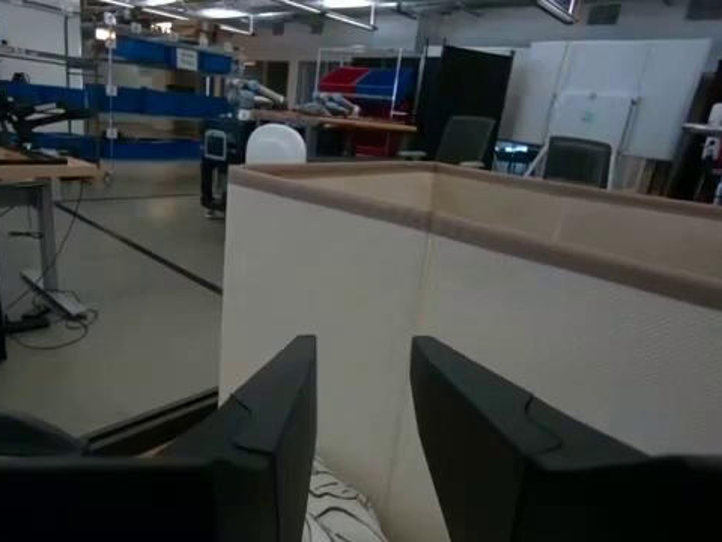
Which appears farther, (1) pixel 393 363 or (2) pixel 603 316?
(1) pixel 393 363

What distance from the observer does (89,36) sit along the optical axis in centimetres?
356.6

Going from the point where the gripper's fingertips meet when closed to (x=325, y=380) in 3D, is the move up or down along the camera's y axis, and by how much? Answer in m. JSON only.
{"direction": "down", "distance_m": 0.040}

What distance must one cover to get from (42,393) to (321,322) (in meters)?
1.704

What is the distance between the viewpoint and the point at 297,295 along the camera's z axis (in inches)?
10.79

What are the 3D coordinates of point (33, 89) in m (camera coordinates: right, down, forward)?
(-2.391, -1.327, 3.374)

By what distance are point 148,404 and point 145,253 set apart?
1688 mm

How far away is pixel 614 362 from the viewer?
17.6 cm

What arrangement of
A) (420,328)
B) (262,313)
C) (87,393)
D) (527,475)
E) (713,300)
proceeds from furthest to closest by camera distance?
(87,393)
(262,313)
(420,328)
(713,300)
(527,475)

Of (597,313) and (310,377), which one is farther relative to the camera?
(597,313)

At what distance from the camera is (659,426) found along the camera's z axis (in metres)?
0.170

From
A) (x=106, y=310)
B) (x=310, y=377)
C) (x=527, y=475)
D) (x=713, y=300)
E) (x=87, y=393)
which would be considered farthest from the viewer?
(x=106, y=310)

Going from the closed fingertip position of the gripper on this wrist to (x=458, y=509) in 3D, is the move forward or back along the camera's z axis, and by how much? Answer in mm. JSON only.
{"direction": "back", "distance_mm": 27}

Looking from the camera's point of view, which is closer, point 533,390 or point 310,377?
point 310,377

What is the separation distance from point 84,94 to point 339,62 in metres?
2.281

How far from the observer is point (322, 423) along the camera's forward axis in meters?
0.274

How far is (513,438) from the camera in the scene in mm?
65

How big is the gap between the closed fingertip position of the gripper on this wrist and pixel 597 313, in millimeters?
106

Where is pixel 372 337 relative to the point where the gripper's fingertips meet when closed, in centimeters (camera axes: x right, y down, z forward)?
(0.3, 1.3, 13.4)

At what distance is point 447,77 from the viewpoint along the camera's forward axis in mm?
4074

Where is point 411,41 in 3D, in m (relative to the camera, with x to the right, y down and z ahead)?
(0.483, -2.237, 4.807)

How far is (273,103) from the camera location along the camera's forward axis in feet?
13.370

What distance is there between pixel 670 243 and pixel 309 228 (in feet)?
0.993

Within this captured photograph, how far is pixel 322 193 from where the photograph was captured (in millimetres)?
255

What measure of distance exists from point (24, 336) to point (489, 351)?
7.262 feet

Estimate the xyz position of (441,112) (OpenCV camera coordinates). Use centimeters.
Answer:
(66.3, -132.4, 413.5)

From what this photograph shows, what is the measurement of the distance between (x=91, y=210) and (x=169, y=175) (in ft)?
3.606
